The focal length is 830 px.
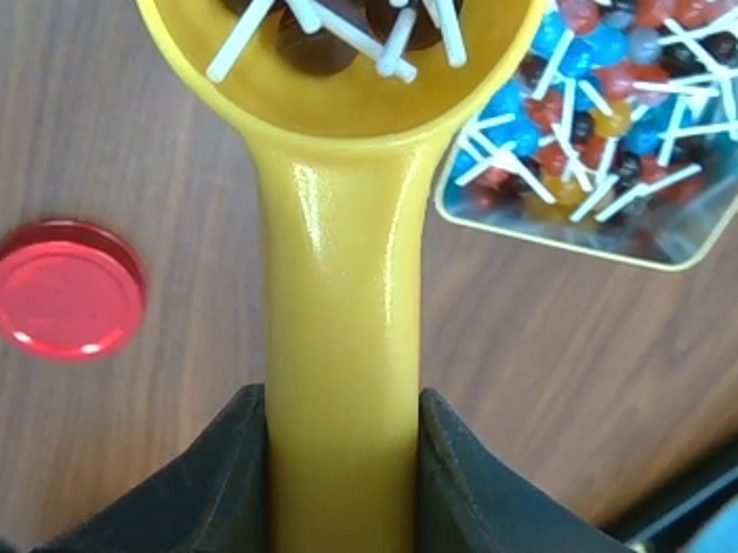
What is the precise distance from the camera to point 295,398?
11.3cm

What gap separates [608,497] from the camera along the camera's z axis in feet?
1.608

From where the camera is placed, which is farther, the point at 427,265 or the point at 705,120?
the point at 427,265

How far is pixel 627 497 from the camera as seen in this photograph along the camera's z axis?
1.619 ft

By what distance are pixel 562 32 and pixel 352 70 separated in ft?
0.648

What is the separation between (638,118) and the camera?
327mm

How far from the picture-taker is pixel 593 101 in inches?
12.36

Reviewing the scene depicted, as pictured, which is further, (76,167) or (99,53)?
(76,167)

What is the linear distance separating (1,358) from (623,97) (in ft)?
0.920

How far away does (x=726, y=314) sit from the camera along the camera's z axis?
416mm

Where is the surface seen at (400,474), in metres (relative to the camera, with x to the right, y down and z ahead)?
(0.004, 0.028, 0.116)

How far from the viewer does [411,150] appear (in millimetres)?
108

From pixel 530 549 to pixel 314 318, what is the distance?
0.151ft

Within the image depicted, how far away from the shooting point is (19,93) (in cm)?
29.1

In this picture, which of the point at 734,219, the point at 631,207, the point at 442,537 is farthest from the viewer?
the point at 734,219

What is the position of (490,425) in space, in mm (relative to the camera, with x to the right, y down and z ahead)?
(64, 79, 436)

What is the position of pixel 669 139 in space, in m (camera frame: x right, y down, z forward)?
(0.116, -0.053, 0.323)

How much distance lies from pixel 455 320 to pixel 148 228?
0.146 metres

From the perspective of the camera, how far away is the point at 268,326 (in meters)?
0.115

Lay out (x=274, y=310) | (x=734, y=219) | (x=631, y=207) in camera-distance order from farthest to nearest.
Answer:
(x=734, y=219) > (x=631, y=207) > (x=274, y=310)

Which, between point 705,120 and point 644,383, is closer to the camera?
point 705,120

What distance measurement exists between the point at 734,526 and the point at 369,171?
48.7 cm
